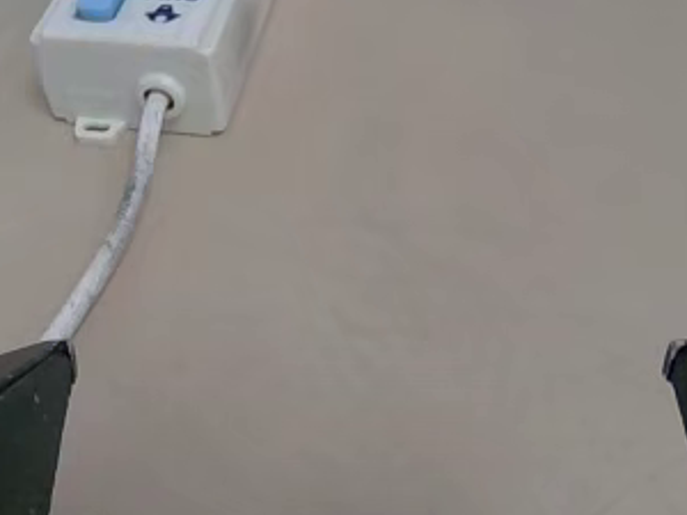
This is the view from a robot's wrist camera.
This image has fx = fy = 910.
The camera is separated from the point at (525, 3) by 322 mm.
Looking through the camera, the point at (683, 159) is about 273 mm away.
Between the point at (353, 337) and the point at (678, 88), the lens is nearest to the point at (353, 337).
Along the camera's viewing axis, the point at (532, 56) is 303 mm out.
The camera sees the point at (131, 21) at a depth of 255 mm.
